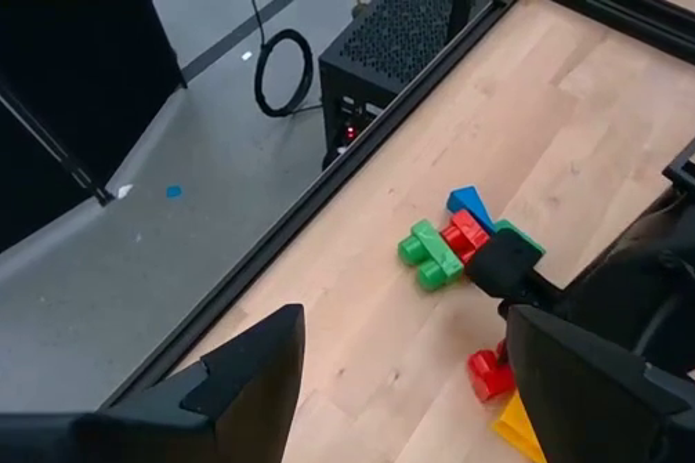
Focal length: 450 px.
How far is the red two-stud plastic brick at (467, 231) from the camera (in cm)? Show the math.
Physical size ≈ 3.4 cm
Edge pixels: (451, 246), (477, 224)
Apparent size = √((477 - 451)² + (246 - 224)²) = 34 px
Depth = focal length · physical size / apparent size = 450 · 3.4 / 34 = 45.0 cm
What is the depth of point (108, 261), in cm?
134.0
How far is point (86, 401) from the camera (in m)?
1.178
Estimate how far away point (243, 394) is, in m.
0.069
